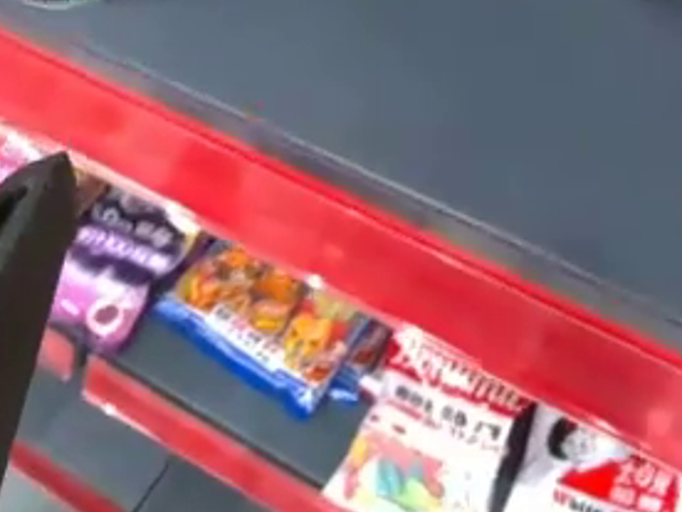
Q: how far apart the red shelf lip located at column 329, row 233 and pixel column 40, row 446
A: approximately 88.5 cm
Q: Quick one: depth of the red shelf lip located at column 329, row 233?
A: approximately 27.9 cm
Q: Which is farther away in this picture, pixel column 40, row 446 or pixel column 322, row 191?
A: pixel column 40, row 446
